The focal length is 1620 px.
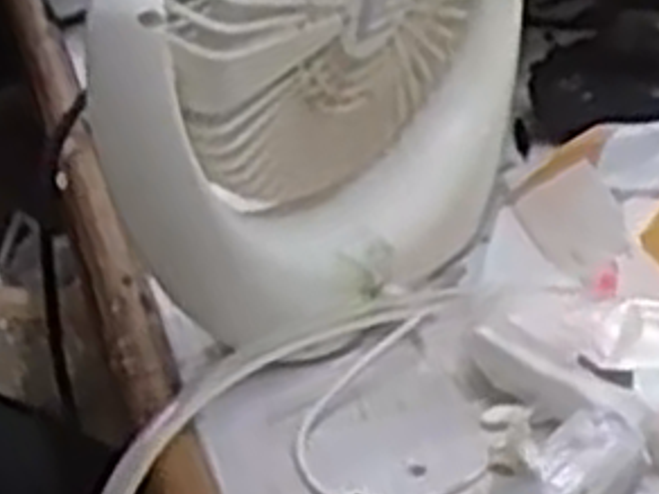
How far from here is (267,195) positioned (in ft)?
1.926

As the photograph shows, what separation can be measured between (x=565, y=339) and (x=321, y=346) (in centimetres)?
9.6

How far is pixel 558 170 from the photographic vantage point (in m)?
0.577

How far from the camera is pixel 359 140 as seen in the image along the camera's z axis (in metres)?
0.606

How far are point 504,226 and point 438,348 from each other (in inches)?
2.03

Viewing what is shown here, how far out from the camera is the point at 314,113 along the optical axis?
1.864 ft

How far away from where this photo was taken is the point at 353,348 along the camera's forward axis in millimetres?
586

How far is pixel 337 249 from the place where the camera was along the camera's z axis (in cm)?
60.0

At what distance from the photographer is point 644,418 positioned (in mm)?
517

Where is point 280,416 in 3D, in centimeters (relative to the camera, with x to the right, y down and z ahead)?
(-1.7, 6.0, 57.5)

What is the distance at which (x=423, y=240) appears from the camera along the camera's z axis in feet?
2.035

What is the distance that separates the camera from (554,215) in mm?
579

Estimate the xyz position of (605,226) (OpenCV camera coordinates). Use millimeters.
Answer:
(97, -7, 562)

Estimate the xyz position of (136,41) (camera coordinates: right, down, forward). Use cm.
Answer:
(-6.1, -6.5, 51.4)
